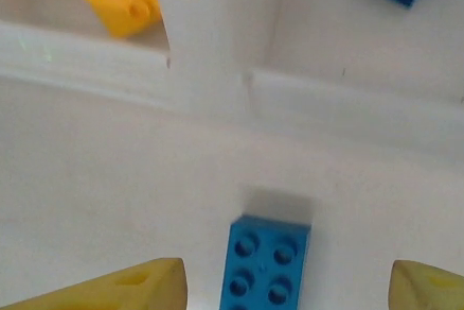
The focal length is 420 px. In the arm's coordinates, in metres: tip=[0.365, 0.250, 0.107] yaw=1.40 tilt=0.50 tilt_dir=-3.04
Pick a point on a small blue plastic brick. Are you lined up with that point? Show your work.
Small blue plastic brick: pixel (263, 282)
Going straight down, the gripper lands at: (317, 210)
Offset right in the picture: about -0.021 m
Offset up in the picture: about -0.027 m
Picture right, in the arm's axes = (cos(yaw), sin(yaw)) = (cos(1.40), sin(1.40)) = (0.170, 0.985)
Picture up, in the arm's axes = (-sin(yaw), cos(yaw)) = (-0.985, 0.170)
Move = offset right * picture right + offset up * picture up = -0.021 * (0.170, 0.985) + (-0.027) * (-0.985, 0.170) = (0.023, -0.025) m
New position = tip + move = (0.365, 0.250) + (0.023, -0.025) = (0.388, 0.225) m
Length of the move = sqrt(0.023^2 + (-0.025)^2) = 0.034 m
Lined up (within 0.02 m)? 0.034 >= 0.02, so no
